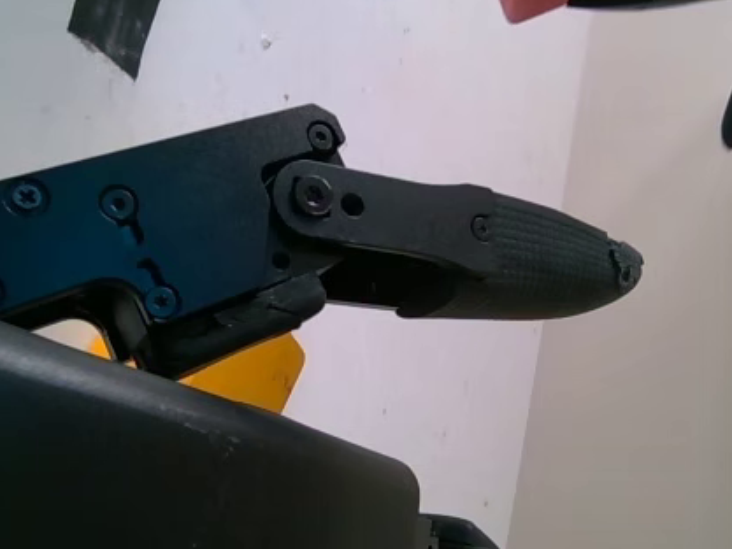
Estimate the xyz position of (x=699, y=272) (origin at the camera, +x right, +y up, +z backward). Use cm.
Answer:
(35.6, 0.1, -73.6)

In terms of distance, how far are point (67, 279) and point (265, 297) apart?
0.076 ft

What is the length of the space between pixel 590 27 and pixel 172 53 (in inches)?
27.11

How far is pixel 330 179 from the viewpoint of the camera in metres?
0.09

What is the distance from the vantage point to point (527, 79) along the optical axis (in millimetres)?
583

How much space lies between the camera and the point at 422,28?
41.5 cm

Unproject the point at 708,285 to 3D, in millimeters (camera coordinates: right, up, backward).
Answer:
(363, -12, -732)

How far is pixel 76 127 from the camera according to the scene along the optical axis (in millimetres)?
213

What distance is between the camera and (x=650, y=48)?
2.586 ft

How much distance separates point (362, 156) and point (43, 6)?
0.624 feet

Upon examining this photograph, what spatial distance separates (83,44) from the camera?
0.21m

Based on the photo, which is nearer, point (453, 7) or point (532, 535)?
point (453, 7)

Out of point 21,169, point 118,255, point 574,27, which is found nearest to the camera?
point 118,255

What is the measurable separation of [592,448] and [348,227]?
707 mm

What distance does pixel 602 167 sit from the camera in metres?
0.77

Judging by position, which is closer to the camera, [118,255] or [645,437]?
[118,255]

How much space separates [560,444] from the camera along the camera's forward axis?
0.73 m

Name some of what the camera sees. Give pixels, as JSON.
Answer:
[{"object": "yellow block", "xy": [244, 374]}]
